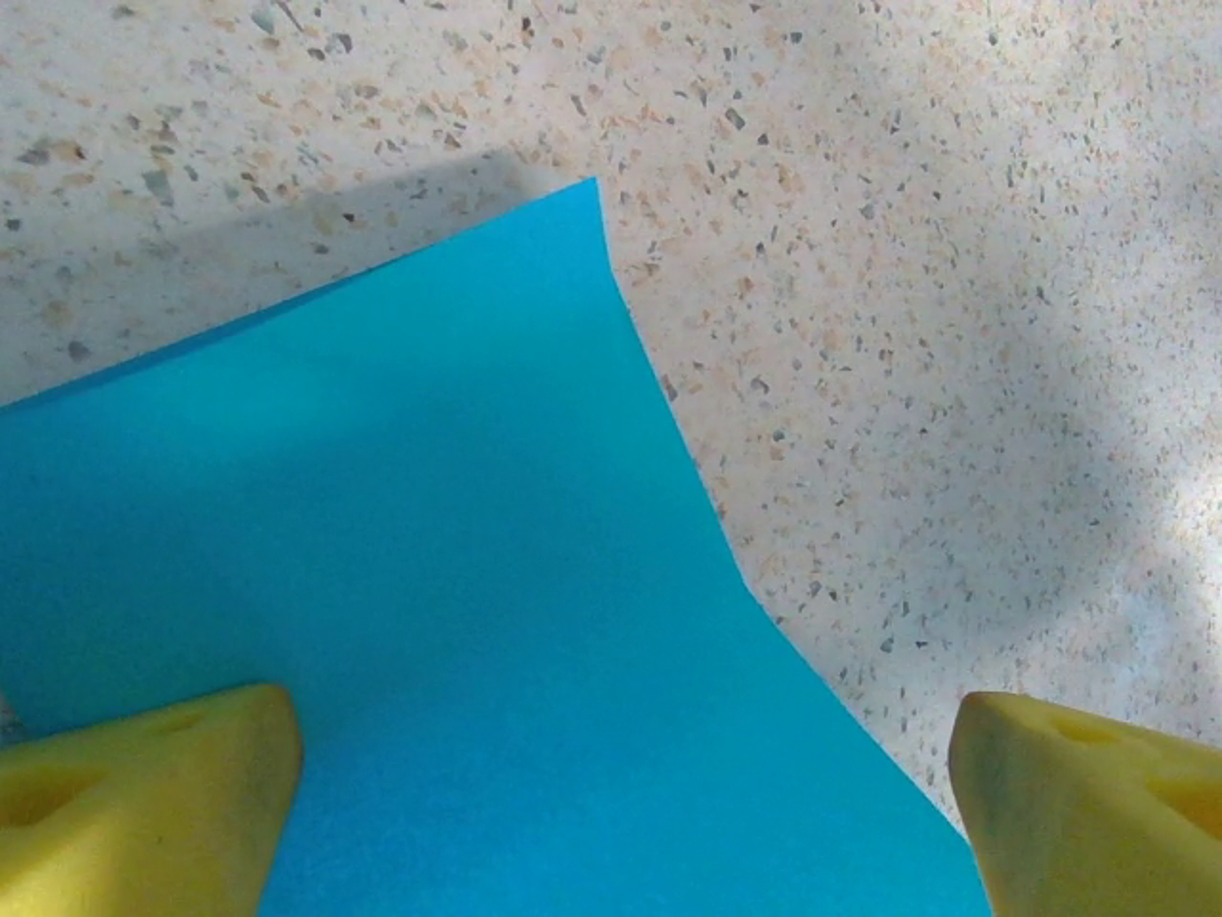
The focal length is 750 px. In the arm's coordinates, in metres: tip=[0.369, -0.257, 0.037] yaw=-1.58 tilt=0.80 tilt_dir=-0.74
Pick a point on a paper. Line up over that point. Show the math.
Paper: pixel (405, 497)
Spot straight below the gripper: (527, 692)
Offset right in the picture ≈ -0.019 m
Offset up in the picture ≈ 0.029 m
Picture right, in the arm's axes = (cos(yaw), sin(yaw)) = (cos(-1.58), sin(-1.58)) = (-0.009, -1.000)
Picture up, in the arm's axes = (-sin(yaw), cos(yaw)) = (1.000, -0.009)
Move = offset right × picture right + offset up × picture up = -0.019 × (-0.009, -1.000) + 0.029 × (1.000, -0.009) = (0.029, 0.019) m
Goal = tip + move = (0.369, -0.257) + (0.029, 0.019) = (0.398, -0.238) m
Length of the move = √(0.029² + 0.019²) = 0.035 m
Lined up before the move (within 0.02 m)? 0.035 ≥ 0.02, so no
